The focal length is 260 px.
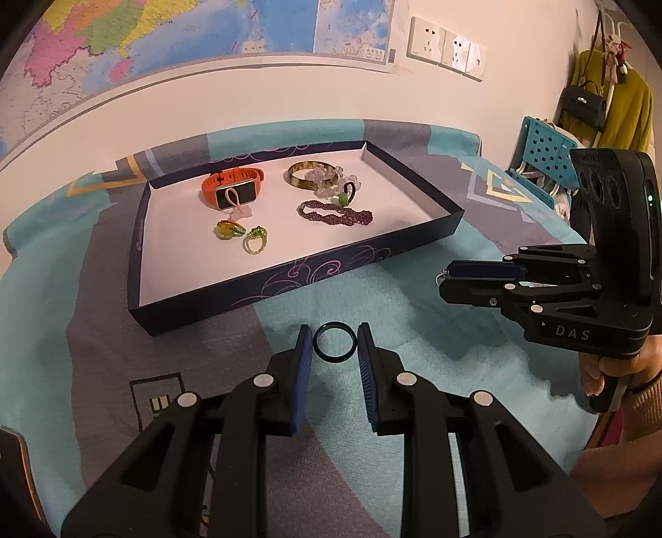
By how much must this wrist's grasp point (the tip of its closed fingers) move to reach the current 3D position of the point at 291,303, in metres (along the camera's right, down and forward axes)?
(-0.028, -0.009, 0.045)

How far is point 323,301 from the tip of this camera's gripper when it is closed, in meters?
0.05

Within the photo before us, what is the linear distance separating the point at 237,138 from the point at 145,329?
0.28 metres

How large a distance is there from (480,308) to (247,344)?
182 millimetres

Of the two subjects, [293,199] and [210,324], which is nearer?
[210,324]

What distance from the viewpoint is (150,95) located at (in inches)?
8.36

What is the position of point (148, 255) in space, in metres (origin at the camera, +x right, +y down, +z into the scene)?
(-0.165, -0.011, 0.185)

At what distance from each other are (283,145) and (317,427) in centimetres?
35.7

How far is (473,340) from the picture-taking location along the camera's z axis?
0.17 m

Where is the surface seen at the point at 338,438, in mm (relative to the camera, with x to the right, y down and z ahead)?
(3, 94, 116)

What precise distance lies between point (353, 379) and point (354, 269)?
3.53 inches

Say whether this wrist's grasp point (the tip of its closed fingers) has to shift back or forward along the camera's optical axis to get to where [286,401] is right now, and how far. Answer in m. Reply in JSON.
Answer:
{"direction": "back", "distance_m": 0.058}

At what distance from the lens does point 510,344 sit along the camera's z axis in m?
0.16

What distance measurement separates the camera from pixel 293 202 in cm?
25.6

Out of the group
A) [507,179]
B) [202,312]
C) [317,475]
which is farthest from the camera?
[507,179]

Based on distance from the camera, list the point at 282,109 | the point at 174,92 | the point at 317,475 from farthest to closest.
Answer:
the point at 282,109
the point at 174,92
the point at 317,475

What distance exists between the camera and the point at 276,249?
0.21 metres

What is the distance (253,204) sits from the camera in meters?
0.25

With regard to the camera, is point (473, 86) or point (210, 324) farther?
point (473, 86)

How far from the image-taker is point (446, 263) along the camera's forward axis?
0.22 meters

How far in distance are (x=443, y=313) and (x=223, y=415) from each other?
16.7cm

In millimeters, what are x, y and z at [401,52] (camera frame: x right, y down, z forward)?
(122, -378, 318)

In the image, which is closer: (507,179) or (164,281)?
(164,281)

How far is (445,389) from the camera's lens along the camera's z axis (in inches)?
5.48

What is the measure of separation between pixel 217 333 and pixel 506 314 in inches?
7.11

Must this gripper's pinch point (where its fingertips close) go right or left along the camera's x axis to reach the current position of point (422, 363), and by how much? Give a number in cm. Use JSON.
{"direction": "right", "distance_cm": 5.9}

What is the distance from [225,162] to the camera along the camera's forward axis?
26.0cm
